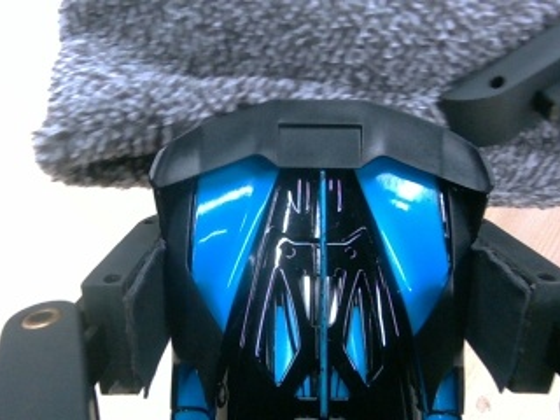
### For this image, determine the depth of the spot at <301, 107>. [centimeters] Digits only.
7.4

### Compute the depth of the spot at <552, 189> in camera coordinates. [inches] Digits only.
4.1

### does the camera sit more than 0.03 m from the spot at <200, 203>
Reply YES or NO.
YES

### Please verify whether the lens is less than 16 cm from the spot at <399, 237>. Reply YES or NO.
YES

